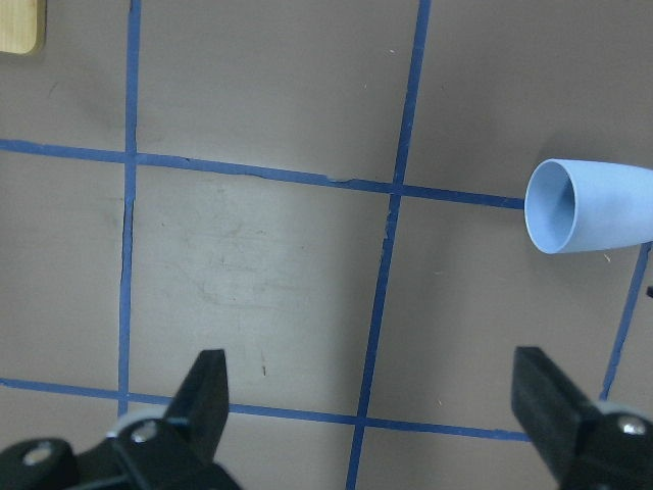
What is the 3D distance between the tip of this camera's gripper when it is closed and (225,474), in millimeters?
85

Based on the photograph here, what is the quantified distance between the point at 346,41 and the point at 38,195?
0.31 metres

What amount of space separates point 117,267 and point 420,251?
0.928ft

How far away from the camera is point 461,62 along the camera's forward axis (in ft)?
1.33

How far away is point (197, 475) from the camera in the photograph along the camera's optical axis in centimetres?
7.9

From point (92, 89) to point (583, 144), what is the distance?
431 mm

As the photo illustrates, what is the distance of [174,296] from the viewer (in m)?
0.45

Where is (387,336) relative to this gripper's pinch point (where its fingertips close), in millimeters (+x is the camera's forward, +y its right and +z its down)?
(303, 39, 51)

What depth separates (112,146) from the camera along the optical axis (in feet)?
1.38

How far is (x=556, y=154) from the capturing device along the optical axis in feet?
1.39

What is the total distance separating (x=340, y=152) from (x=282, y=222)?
82 millimetres

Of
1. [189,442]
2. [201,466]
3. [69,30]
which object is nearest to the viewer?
[201,466]

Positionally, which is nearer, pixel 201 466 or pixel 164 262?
pixel 201 466

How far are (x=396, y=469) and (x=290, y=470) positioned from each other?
0.11 m

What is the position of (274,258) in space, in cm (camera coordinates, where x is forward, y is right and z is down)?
(44.4, -5.6, 1.4)

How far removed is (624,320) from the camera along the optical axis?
1.511 ft

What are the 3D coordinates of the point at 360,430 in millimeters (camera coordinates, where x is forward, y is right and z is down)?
(486, 26, 190)

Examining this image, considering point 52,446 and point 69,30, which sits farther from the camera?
point 69,30

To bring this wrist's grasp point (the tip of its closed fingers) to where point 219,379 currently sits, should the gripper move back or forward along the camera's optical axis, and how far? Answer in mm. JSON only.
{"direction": "back", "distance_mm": 23}

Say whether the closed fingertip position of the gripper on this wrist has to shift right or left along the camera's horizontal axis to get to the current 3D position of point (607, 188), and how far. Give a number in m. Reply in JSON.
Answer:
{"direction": "right", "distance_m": 0.198}

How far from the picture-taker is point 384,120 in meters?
0.42

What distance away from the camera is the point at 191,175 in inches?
16.78

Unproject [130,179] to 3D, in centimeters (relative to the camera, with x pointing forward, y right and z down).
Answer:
(42.7, -18.3, -5.7)

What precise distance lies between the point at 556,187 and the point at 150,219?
362 mm

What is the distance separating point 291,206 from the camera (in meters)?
0.43

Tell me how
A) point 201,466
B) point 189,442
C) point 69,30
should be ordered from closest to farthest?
point 201,466, point 189,442, point 69,30

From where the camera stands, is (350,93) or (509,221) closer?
(350,93)
